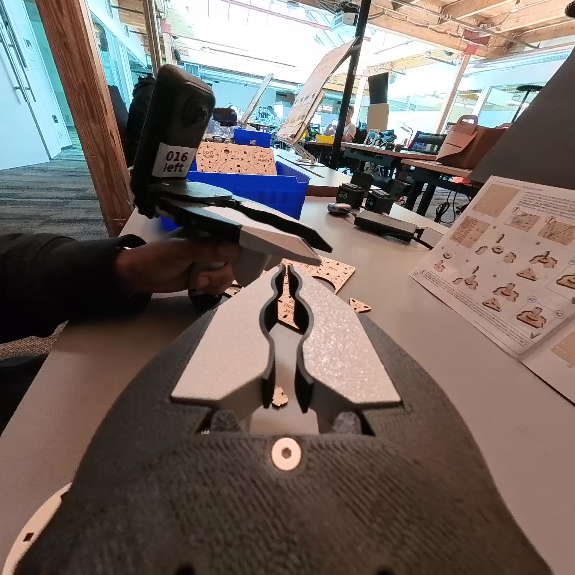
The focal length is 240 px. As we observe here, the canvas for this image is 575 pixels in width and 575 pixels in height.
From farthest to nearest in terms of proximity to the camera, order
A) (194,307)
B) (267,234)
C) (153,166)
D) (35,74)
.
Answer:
(35,74), (194,307), (153,166), (267,234)

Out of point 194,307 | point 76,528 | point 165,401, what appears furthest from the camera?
point 194,307

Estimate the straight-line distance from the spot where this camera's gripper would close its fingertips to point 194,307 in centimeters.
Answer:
16.3

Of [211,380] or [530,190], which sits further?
[530,190]

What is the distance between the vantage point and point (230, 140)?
5.541ft

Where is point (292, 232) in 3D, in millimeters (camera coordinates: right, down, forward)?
(4, -50, 221)

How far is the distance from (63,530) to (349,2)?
7.056 metres

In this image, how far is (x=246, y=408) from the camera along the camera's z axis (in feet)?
0.229

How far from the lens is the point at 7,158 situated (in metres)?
3.170

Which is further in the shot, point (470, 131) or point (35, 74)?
point (35, 74)

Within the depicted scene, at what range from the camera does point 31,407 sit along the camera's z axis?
0.169 m

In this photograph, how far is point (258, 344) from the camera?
3.17 inches

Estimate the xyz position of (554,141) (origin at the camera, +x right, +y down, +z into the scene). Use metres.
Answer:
(0.320, -0.175, 0.289)

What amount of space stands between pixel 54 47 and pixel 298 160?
4.300ft

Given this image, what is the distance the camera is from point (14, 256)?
0.212 m

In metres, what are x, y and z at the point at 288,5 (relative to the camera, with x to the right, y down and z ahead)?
(0.020, -5.366, 4.591)

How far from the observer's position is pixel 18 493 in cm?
13.2

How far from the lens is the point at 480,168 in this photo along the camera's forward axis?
1.165ft

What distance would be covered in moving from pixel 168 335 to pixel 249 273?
10.6 centimetres

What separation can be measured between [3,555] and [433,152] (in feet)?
11.691

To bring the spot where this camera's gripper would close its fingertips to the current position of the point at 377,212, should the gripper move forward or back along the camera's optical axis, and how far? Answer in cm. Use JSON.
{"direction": "forward", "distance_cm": 50.9}

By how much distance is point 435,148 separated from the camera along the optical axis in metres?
2.772

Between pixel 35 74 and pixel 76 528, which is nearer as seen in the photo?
pixel 76 528

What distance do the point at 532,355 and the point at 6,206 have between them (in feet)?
11.526

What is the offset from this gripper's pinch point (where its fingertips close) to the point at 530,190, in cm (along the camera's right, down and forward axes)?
(28.9, -10.1, 13.4)

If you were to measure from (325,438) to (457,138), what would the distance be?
2461 mm

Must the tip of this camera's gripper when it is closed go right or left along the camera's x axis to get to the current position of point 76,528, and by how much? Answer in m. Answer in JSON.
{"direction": "left", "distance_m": 0.038}
